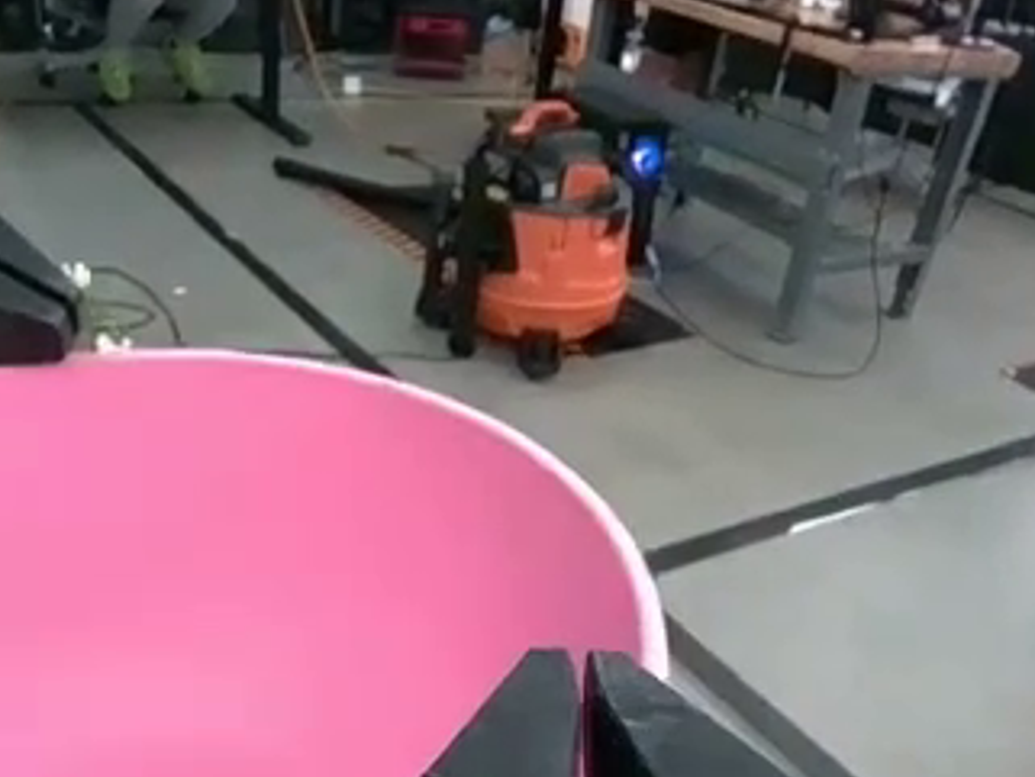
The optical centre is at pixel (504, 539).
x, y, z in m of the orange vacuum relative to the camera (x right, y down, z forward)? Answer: (0.073, -0.706, 2.807)
